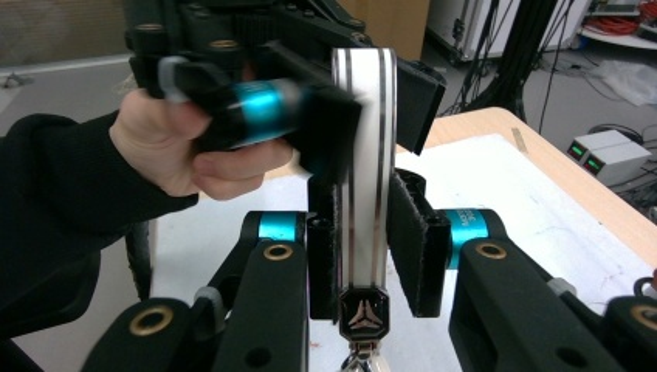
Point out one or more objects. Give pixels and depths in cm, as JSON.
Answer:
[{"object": "small emblem", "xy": [363, 313], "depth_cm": 8.8}, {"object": "silver flashlight", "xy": [364, 179], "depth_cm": 8.4}]

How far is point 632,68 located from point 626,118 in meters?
0.634

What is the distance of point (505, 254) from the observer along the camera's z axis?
0.213ft

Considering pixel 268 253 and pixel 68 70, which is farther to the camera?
pixel 68 70

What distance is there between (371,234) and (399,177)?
16 mm

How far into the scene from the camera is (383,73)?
8.3 cm

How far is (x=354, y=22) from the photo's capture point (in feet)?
0.485

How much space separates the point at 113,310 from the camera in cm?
108.6

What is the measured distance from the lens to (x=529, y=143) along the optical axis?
532mm

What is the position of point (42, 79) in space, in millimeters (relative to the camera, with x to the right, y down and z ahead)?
(-1744, -645, 2042)

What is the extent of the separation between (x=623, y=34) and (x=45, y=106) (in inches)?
136.29

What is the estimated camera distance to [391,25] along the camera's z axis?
67.18 inches

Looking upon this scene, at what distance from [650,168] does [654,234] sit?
1.283 m

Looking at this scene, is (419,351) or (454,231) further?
(419,351)

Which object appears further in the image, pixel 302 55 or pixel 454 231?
pixel 302 55

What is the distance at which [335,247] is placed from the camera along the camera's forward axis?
0.274 feet

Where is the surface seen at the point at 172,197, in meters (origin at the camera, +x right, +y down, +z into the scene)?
(-0.101, 0.008, 0.218)

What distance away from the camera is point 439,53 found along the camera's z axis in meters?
2.222
